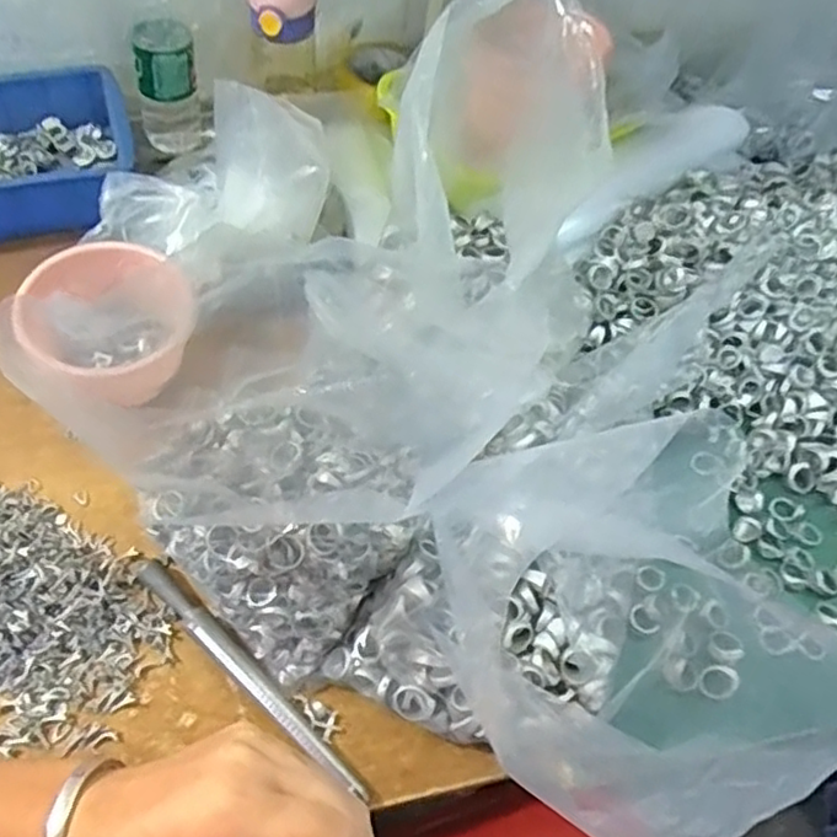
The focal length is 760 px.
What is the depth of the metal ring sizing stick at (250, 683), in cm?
58.2
